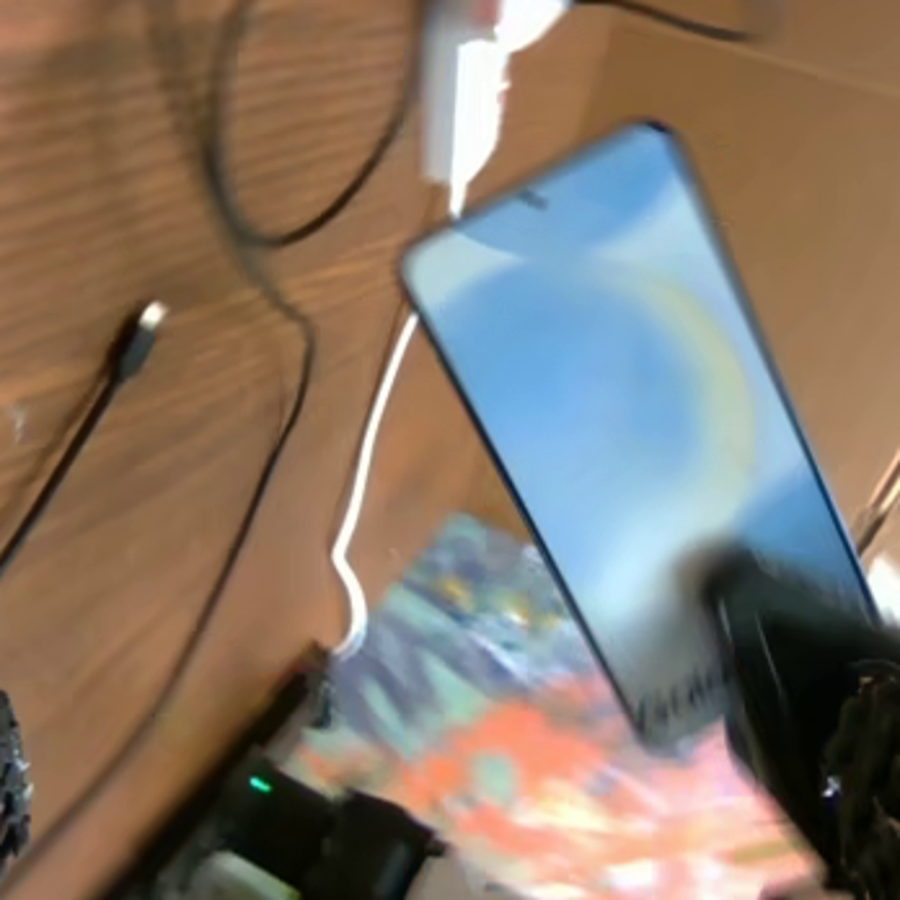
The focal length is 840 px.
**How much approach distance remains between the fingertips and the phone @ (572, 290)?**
Still 5.1 in.

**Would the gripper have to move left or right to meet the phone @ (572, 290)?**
Looks like right.

